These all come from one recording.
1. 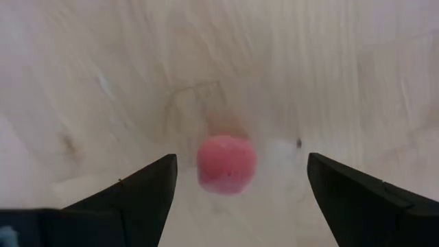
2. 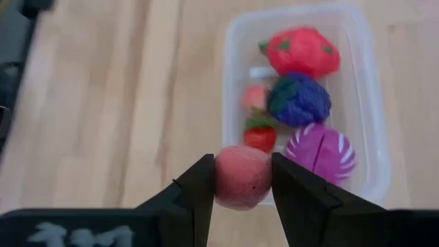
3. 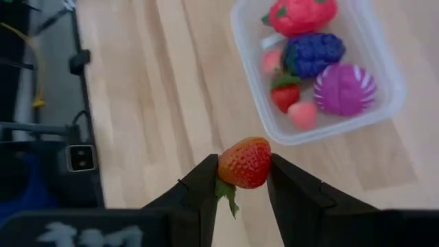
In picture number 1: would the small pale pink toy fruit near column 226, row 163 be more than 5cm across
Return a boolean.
false
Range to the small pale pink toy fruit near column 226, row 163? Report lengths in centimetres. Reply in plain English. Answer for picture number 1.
It's about 11.2cm away.
